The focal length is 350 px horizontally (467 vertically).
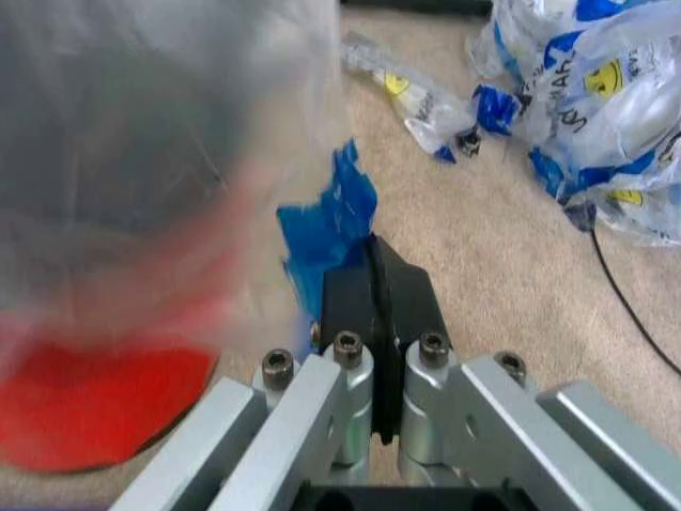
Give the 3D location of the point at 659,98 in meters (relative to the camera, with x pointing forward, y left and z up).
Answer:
(0.601, -0.553, 0.204)

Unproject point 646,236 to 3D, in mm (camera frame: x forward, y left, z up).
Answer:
(726, -643, 30)

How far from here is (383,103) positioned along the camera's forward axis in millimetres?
753

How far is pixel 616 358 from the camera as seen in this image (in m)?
0.55

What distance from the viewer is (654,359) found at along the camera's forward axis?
577mm

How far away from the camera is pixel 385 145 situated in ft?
2.25

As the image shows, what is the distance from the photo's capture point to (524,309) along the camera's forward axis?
553 mm

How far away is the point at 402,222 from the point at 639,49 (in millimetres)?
510

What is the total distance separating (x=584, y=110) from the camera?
66.4 centimetres

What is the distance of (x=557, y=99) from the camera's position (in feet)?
2.29

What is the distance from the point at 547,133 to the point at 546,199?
0.10 metres

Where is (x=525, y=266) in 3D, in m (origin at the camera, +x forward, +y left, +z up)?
(0.603, -0.323, -0.015)

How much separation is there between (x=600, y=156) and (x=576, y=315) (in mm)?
239

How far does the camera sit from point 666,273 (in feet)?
2.27

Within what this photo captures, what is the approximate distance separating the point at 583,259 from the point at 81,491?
0.79 m

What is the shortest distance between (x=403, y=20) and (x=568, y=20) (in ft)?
1.33

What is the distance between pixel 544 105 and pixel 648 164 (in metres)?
0.20

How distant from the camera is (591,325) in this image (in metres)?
0.57
